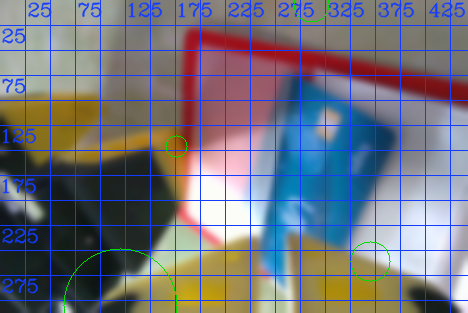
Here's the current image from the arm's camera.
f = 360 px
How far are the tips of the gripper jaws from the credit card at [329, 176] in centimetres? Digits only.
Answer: 5.0
